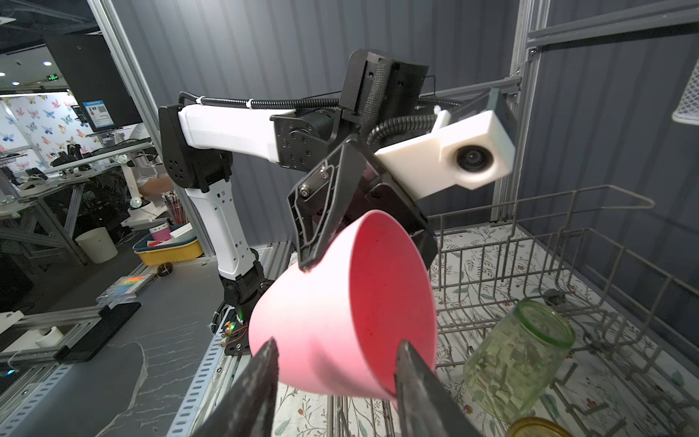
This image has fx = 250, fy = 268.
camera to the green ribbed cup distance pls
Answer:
0.293 m
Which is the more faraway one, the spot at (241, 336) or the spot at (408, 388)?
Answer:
the spot at (241, 336)
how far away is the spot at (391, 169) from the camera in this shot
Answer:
0.191 m
